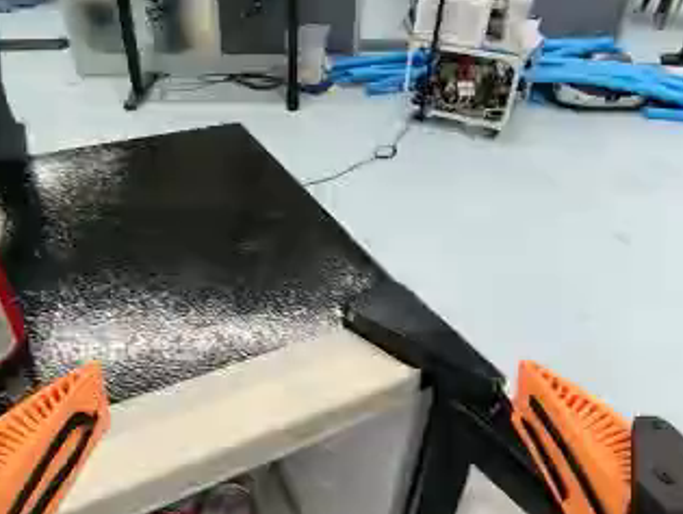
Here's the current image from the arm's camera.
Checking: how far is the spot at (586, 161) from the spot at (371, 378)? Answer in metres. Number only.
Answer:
2.57
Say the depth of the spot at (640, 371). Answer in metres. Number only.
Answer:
1.45
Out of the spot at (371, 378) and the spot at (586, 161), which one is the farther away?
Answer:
spot at (586, 161)
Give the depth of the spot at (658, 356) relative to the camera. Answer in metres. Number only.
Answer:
1.51
